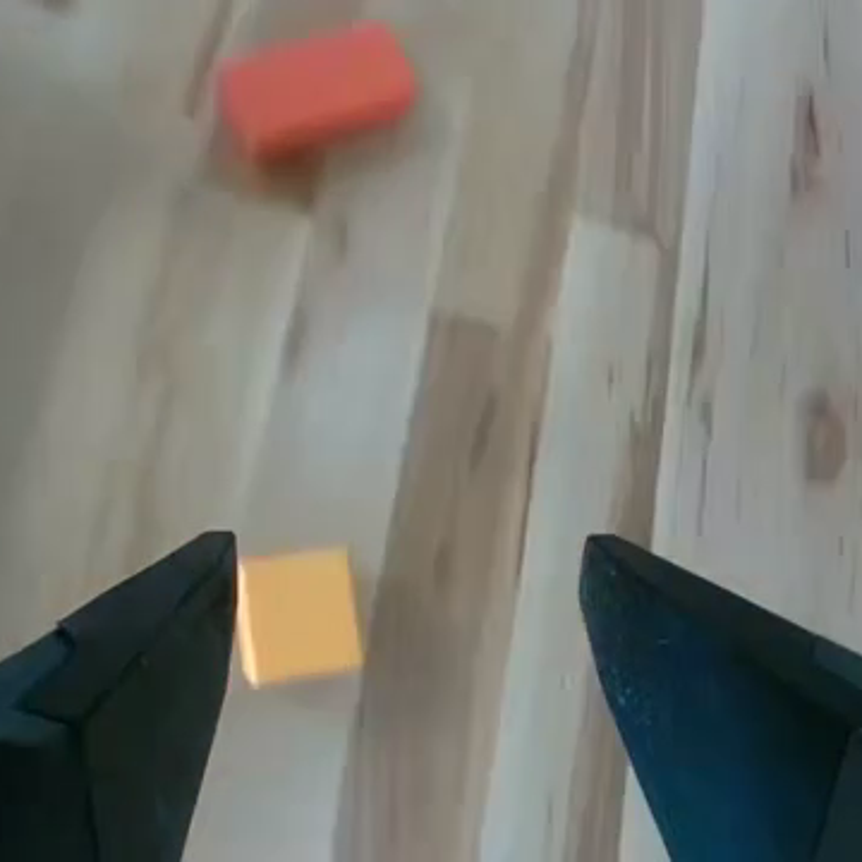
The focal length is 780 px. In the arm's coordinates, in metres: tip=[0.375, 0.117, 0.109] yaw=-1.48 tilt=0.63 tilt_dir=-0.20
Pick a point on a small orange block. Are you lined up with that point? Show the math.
Small orange block: at (298, 614)
Spot straight below the gripper: (323, 602)
Offset right in the image ≈ -0.006 m
Offset up in the image ≈ -0.003 m
Image right, in the arm's axes = (cos(yaw), sin(yaw)) = (cos(-1.48), sin(-1.48)) = (0.091, -0.996)
Image up, in the arm's axes = (-sin(yaw), cos(yaw)) = (0.996, 0.091)
Move = offset right × image right + offset up × image up = -0.006 × (0.091, -0.996) + (-0.003) × (0.996, 0.091) = (-0.004, 0.006) m
New position = tip + move = (0.375, 0.117) + (-0.004, 0.006) = (0.371, 0.123) m
Length of the move = √((-0.004)² + 0.006²) = 0.007 m
Lined up (within 0.02 m)? 0.007 < 0.02, so yes
